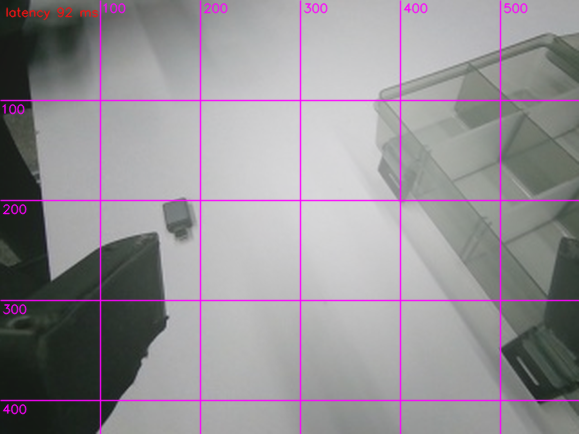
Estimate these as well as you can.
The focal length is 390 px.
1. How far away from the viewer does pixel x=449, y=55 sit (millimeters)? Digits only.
301
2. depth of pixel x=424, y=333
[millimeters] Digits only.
189
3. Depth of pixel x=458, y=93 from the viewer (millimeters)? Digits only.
246
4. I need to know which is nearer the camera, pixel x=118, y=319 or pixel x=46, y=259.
pixel x=118, y=319
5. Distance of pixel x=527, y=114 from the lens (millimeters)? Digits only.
204
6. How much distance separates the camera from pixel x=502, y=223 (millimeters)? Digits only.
179
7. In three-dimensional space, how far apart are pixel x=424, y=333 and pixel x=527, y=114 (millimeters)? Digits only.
130
